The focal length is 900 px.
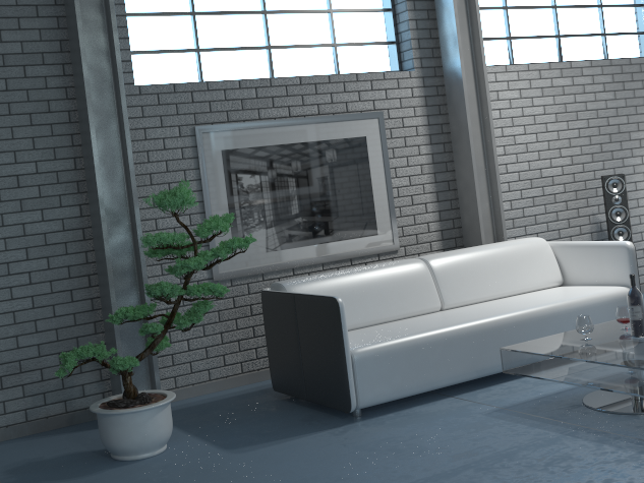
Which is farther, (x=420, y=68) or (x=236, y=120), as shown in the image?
(x=420, y=68)

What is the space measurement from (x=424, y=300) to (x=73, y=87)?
8.30 feet

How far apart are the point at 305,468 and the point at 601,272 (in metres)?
2.83

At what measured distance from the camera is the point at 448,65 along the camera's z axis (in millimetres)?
6657

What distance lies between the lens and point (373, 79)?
21.4 feet

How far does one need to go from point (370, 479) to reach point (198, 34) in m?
3.38

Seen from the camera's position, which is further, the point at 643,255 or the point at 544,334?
the point at 643,255

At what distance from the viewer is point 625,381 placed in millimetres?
4303

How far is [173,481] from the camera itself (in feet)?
13.4

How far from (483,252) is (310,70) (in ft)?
5.83

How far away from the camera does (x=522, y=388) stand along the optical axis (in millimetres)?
5103

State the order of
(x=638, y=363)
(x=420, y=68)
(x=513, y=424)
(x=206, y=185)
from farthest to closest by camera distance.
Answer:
(x=420, y=68) → (x=206, y=185) → (x=513, y=424) → (x=638, y=363)

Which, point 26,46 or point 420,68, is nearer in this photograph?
point 26,46

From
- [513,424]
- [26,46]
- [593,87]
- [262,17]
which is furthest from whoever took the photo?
[593,87]

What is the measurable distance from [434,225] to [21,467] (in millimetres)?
3485

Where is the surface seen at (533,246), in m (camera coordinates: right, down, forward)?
(1.43, 0.03, 6.28)

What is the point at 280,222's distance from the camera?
608 centimetres

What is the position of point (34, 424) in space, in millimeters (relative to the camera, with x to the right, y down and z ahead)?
(-1683, 1071, 5226)

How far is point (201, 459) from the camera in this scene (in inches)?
173

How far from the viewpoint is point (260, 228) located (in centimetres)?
601

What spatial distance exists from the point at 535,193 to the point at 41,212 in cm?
394

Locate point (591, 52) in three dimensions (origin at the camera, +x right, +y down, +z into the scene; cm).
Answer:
(233, -164, 794)

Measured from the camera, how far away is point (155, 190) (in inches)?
222
